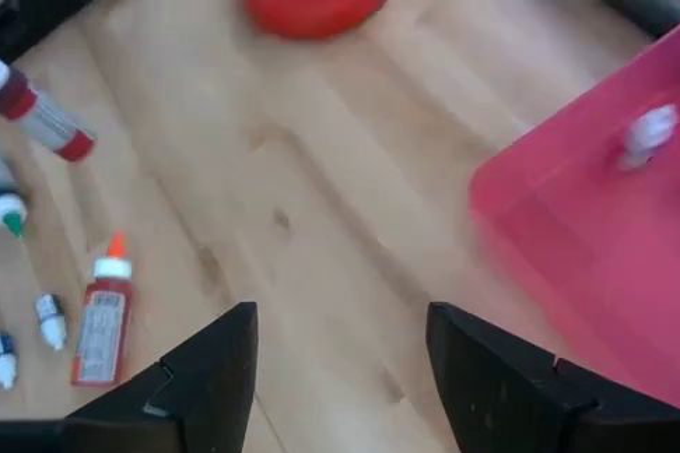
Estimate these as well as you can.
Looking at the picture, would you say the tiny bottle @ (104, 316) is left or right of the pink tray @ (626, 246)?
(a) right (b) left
(b) left

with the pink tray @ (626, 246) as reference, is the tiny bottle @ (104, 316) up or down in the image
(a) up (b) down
(b) down

